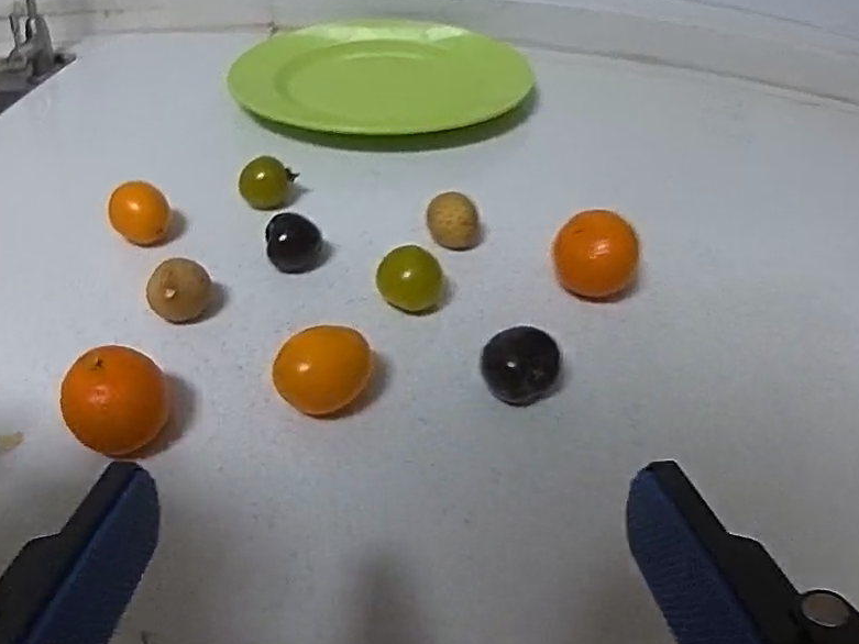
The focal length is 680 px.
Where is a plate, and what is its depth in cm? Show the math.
Location: (342, 78)
Edges: (228, 78), (533, 78)
Size in pixels = 533 − 228 = 305 px
True size ≈ 22.1 cm
Distance = focal length × true size ÷ size in pixels = 680 × 22.1 ÷ 305 = 49.3 cm
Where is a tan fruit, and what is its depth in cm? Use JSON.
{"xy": [177, 287], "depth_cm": 27.8}
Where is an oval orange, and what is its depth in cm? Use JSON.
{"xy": [110, 391], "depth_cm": 21.9}
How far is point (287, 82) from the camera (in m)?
0.48
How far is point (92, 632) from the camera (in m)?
0.08
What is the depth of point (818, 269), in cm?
32.7
